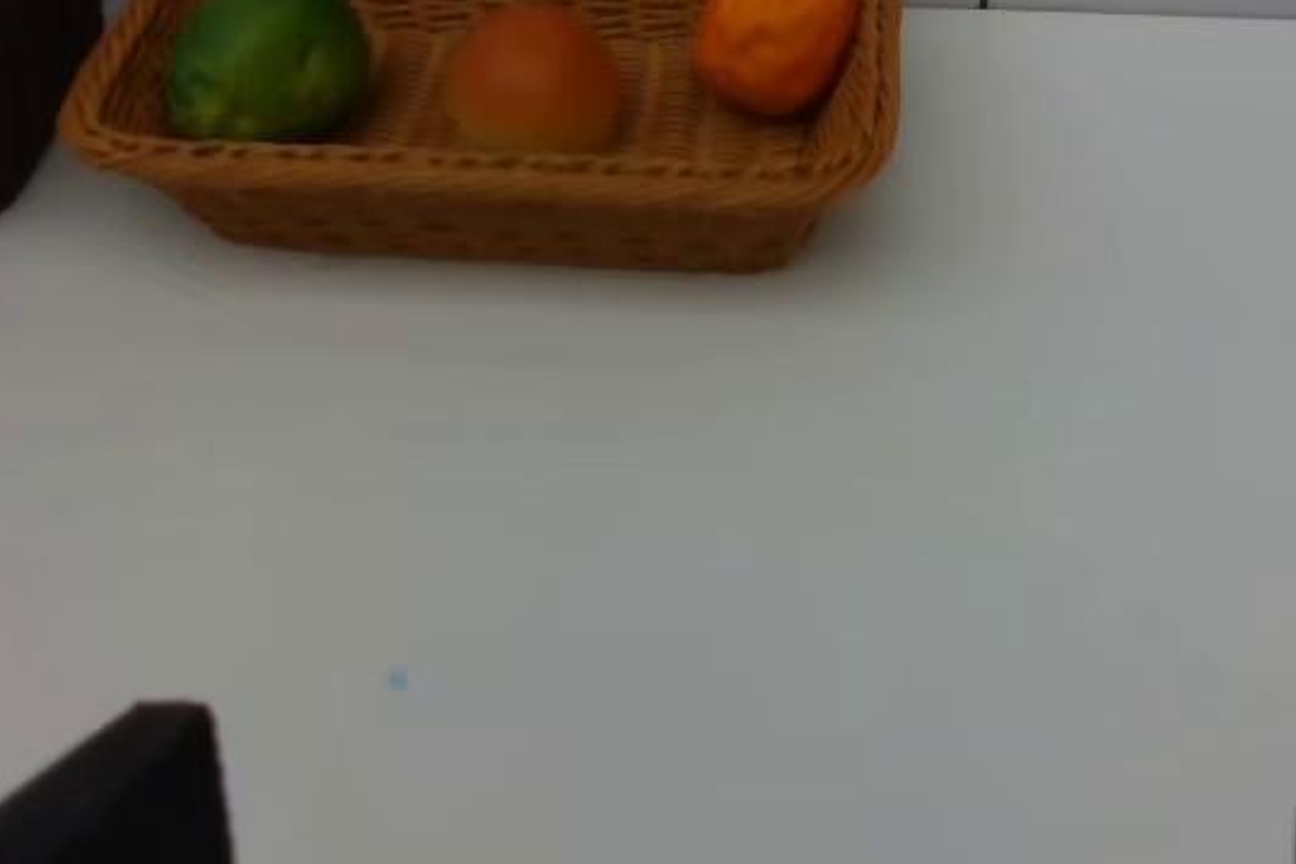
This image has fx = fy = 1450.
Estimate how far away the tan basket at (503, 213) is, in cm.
53.8
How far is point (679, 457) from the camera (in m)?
0.496
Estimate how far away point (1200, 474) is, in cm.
48.6
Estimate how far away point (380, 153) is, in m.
0.509
